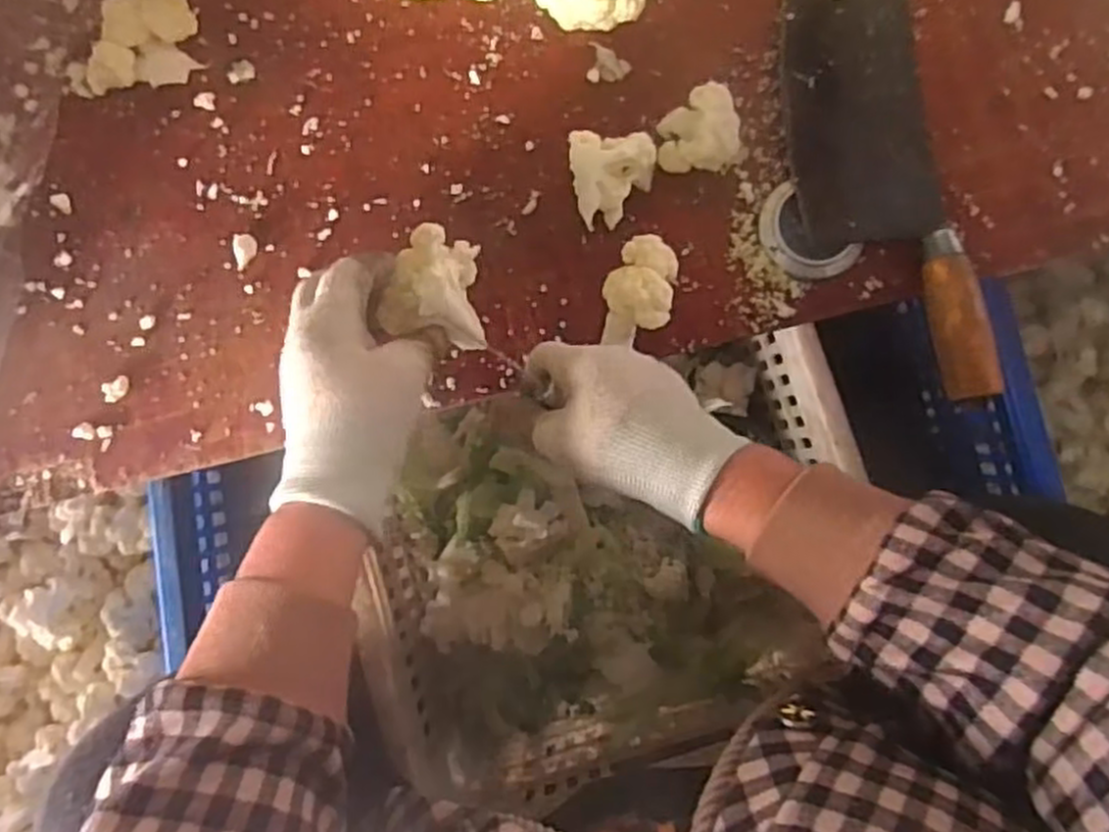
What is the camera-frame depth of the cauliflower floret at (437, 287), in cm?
43.9
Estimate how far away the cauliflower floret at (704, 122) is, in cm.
46.7
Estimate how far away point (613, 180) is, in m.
0.444
